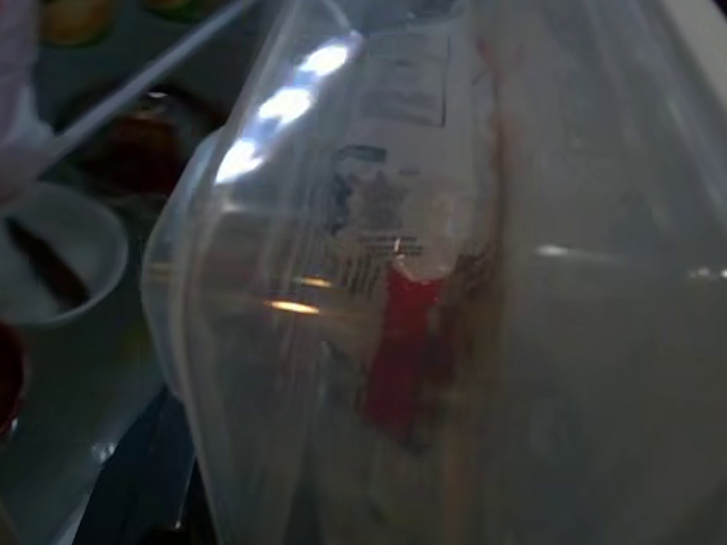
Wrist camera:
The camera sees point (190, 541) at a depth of 6.9 cm.
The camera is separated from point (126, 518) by 6.6 cm.
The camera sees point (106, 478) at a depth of 6.8 cm.
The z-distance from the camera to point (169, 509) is 6.7 cm.
